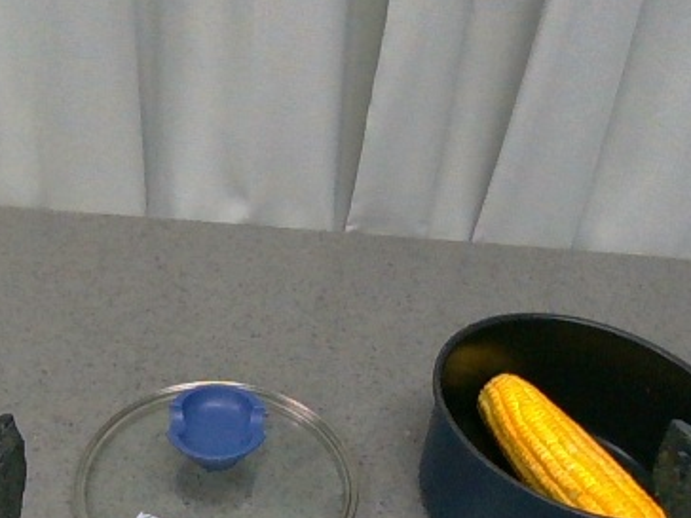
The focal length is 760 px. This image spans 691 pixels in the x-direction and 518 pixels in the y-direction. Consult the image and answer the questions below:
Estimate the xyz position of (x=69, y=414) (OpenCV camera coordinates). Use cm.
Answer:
(-18.5, 10.4, 48.6)

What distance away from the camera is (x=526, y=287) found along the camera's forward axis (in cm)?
70.7

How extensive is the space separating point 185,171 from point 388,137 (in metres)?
0.20

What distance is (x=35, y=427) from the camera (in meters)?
0.47

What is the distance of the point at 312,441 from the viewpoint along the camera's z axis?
494 millimetres

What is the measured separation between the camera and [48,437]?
18.29 inches

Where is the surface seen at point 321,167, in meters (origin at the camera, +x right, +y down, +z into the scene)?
(-0.023, -0.084, 0.716)

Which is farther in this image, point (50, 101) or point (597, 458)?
point (50, 101)

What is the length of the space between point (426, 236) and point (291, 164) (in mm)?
156

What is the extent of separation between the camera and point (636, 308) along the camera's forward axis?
698 mm

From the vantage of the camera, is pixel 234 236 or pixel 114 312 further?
pixel 234 236

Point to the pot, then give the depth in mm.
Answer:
(522,496), 371 mm

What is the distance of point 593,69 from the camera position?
2.197 ft

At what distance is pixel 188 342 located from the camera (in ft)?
1.88

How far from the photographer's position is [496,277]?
0.71 metres

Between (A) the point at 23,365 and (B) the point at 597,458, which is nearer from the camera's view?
(B) the point at 597,458

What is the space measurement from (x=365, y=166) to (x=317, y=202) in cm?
5.9

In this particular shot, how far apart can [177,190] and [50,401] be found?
0.29 m
